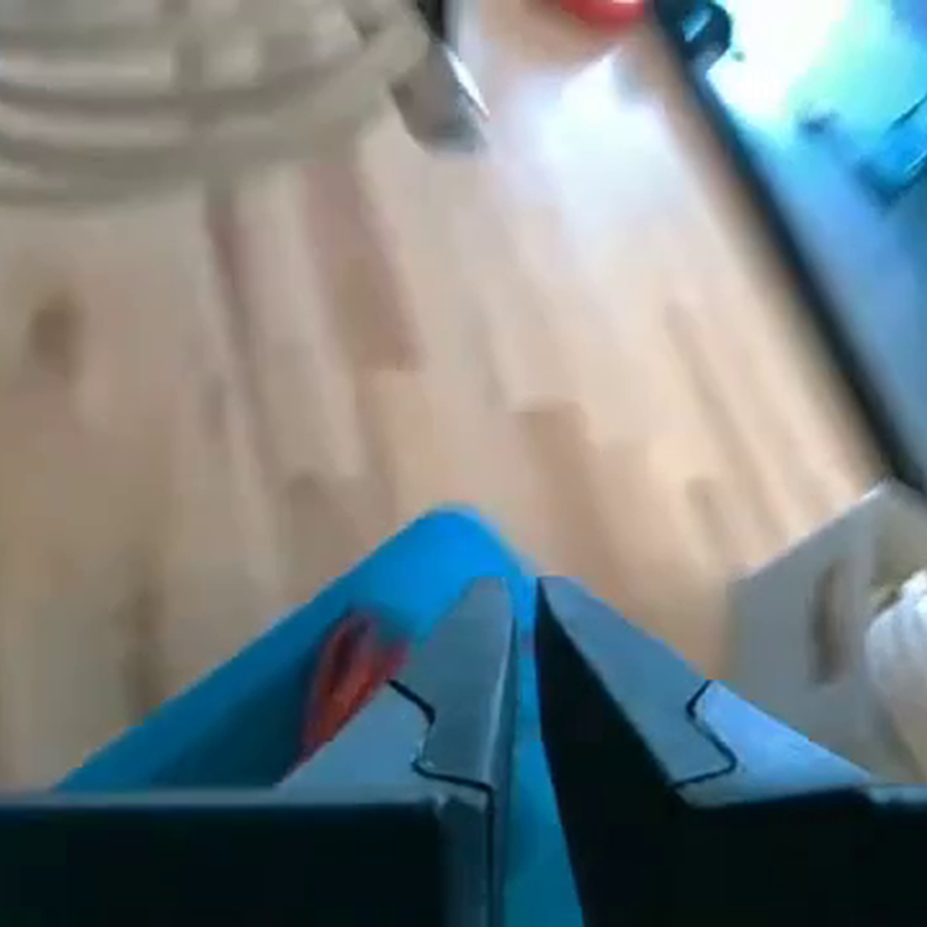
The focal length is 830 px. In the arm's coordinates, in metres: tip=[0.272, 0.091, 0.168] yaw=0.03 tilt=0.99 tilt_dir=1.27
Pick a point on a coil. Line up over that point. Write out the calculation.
Coil: at (130, 78)
Going straight down, the gripper lands at: (213, 814)
Offset right in the picture ≈ -0.087 m
Offset up in the picture ≈ 0.303 m
Picture right, in the arm's axes = (cos(yaw), sin(yaw)) = (cos(0.03), sin(0.03)) = (1.000, 0.030)
Picture up, in the arm's axes = (-sin(yaw), cos(yaw)) = (-0.030, 1.000)
Move = offset right × picture right + offset up × picture up = -0.087 × (1.000, 0.030) + 0.303 × (-0.030, 1.000) = (-0.096, 0.300) m
Target = tip + move = (0.272, 0.091) + (-0.096, 0.300) = (0.176, 0.391) m
Length of the move = √((-0.096)² + 0.300²) = 0.315 m
Lined up already (within 0.02 m)? 0.315 ≥ 0.02, so no
